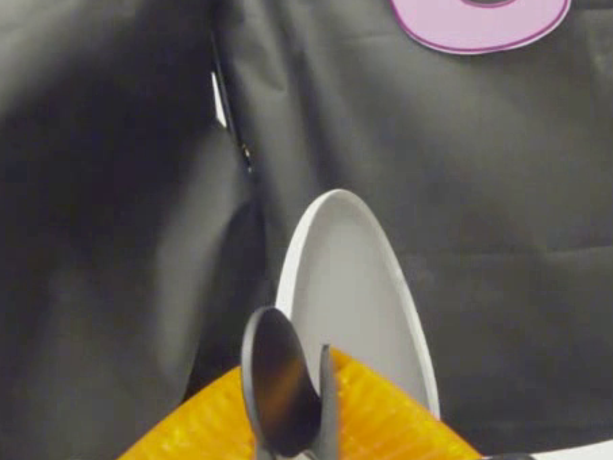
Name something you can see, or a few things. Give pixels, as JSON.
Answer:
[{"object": "toilet lid", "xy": [355, 294]}]

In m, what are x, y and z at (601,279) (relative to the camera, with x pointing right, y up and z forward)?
(0.432, -0.094, 0.547)

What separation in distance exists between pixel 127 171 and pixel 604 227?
615 millimetres

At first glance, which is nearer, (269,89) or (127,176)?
(127,176)

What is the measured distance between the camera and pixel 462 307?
2.098 ft

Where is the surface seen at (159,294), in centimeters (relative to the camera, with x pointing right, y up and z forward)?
(-14.2, -7.4, 41.0)

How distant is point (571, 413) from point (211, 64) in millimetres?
844

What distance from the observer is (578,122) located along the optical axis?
52.5cm

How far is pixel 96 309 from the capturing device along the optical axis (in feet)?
1.112

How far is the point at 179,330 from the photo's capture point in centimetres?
42.0

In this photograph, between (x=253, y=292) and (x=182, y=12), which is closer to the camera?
(x=182, y=12)

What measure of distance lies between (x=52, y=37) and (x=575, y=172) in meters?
0.647

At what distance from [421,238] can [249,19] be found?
44.3 cm

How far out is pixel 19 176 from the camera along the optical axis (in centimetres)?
26.4

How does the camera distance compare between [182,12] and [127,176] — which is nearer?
[127,176]

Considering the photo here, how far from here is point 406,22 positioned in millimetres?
591

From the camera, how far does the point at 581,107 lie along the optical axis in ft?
1.701

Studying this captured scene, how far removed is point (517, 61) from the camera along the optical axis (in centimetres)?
54.0
